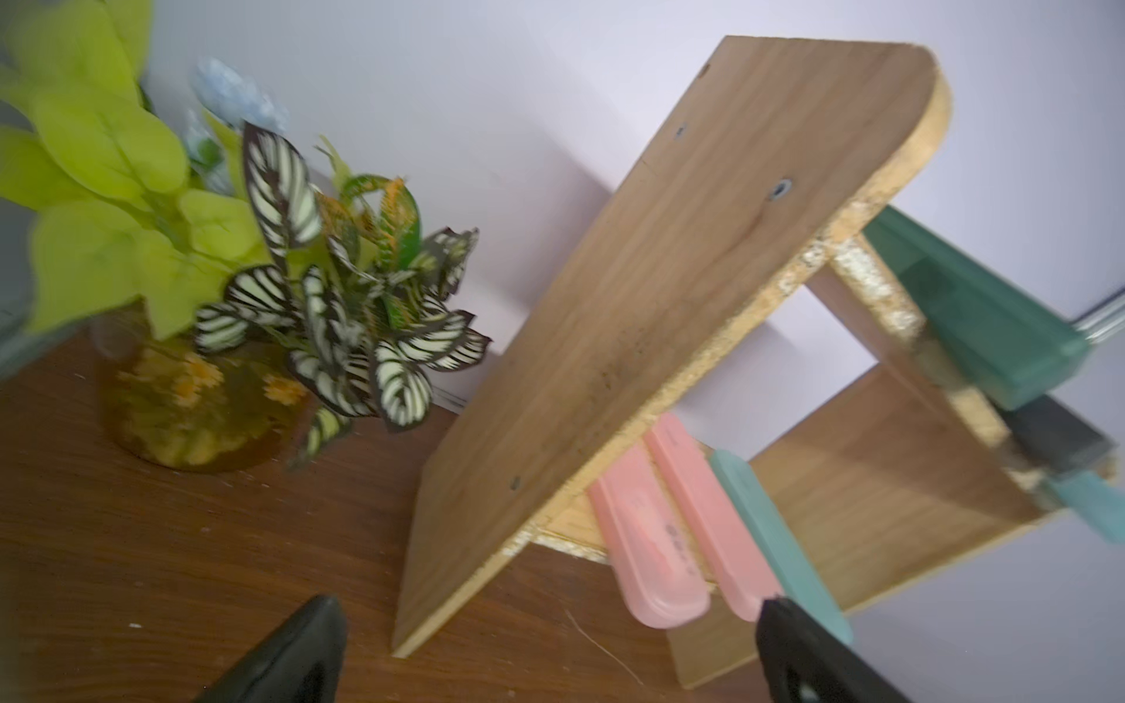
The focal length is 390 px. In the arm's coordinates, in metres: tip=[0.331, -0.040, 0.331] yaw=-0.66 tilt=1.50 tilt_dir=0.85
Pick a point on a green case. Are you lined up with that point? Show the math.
Green case: pixel (1017, 350)
Spot straight below the gripper: below the picture
Gap right in the picture ≈ 0.138 m
Gap up in the picture ≈ 0.088 m
Picture right, in the arm's axes = (cos(yaw), sin(yaw)) = (cos(-0.66), sin(-0.66)) = (0.790, -0.613)
Picture up, in the arm's axes = (-sin(yaw), cos(yaw)) = (0.613, 0.790)
Move = gap right × picture right + gap up × picture up = 0.138 × (0.790, -0.613) + 0.088 × (0.613, 0.790) = (0.163, -0.015) m
Goal = tip + move = (0.331, -0.040) + (0.163, -0.015) = (0.494, -0.055) m
Distance to move = √(0.163² + (-0.015)²) = 0.164 m
Lined up (within 0.02 m)? 0.164 ≥ 0.02, so no
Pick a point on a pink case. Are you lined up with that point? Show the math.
Pink case: pixel (662, 584)
Spot straight below the gripper: below the picture
Gap right in the picture ≈ 0.141 m
Gap up in the picture ≈ 0.101 m
Picture right, in the arm's axes = (cos(yaw), sin(yaw)) = (cos(-0.66), sin(-0.66)) = (0.790, -0.613)
Picture up, in the arm's axes = (-sin(yaw), cos(yaw)) = (0.613, 0.790)
Move = gap right × picture right + gap up × picture up = 0.141 × (0.790, -0.613) + 0.101 × (0.613, 0.790) = (0.173, -0.007) m
Goal = tip + move = (0.331, -0.040) + (0.173, -0.007) = (0.504, -0.047) m
Distance to move = √(0.173² + (-0.007)²) = 0.173 m
Lined up (within 0.02 m)? 0.173 ≥ 0.02, so no
